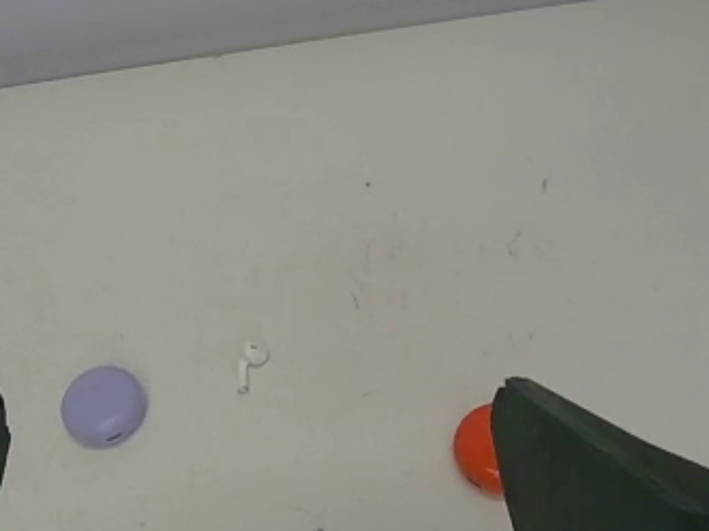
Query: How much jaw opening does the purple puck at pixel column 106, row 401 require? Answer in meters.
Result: Approx. 0.048 m.
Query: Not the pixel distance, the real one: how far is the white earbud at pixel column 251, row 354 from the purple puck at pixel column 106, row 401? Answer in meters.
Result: Approx. 0.090 m.
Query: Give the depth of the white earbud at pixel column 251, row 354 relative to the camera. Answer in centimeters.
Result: Approx. 50.1 cm.
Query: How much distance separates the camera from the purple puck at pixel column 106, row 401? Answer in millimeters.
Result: Approx. 479 mm.
